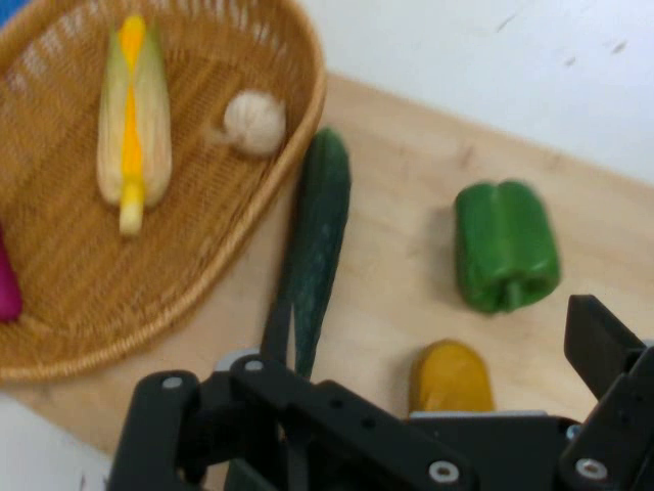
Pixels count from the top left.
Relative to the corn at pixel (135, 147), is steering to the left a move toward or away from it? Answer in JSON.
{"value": "toward"}
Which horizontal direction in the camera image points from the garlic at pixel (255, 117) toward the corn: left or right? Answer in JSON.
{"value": "left"}
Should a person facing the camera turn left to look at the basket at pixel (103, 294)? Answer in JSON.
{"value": "no"}
